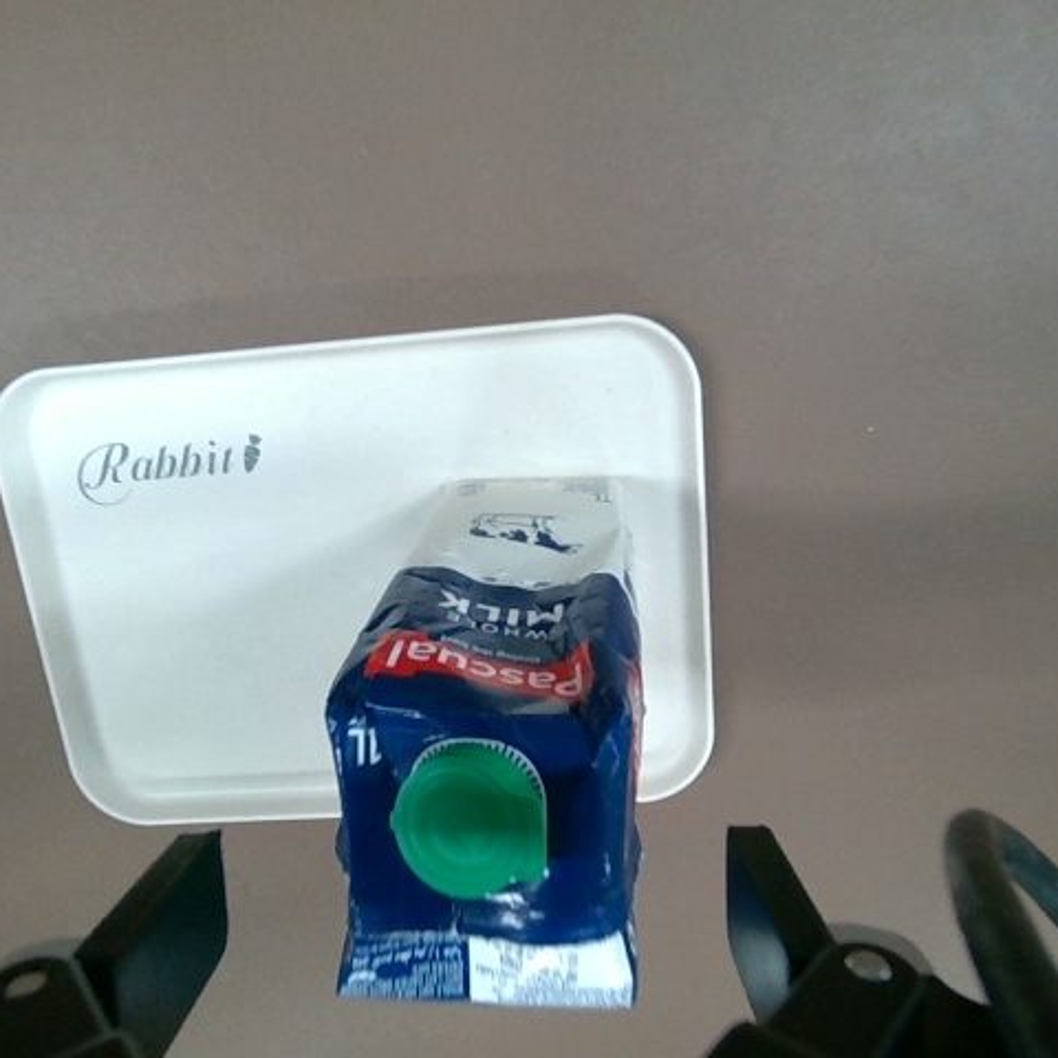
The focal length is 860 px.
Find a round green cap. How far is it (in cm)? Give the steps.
Position in the image: (466, 821)
Opposite edges: (464, 741), (472, 900)
Size in the image = √((472 - 464)² + (900 - 741)²) = 159 px
Actual size ≈ 3.2 cm
Distance from the camera = focal length · actual size / size in the image = 860 · 3.2 / 159 = 17.3 cm
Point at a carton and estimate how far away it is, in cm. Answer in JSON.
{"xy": [494, 772], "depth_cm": 17.3}
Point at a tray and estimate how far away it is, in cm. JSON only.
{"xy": [175, 640], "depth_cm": 38.8}
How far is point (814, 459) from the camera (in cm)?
36.0
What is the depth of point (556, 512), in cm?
32.0
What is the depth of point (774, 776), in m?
0.399
